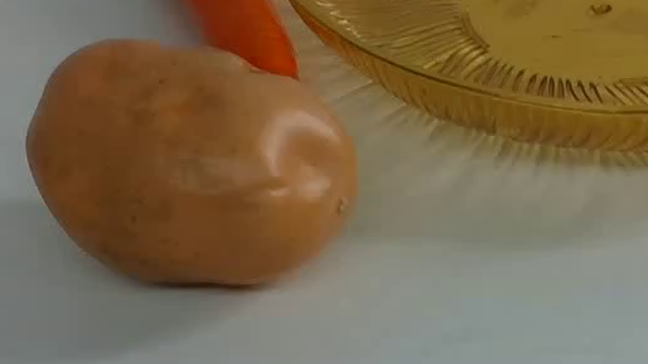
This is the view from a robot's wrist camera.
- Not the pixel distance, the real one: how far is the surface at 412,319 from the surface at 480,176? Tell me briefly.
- Best guess: 6.9cm.
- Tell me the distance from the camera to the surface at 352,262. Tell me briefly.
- Roughly 33.5cm from the viewpoint.
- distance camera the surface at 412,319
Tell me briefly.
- Depth: 31.6cm.
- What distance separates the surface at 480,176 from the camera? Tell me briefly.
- 36.6cm from the camera.
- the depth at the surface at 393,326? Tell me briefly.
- I'd estimate 31.4cm.
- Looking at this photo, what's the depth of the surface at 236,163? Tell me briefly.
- It's roughly 28.9cm from the lens.
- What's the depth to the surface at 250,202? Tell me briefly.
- 28.9cm or so.
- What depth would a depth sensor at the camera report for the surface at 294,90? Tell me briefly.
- Depth: 30.9cm.
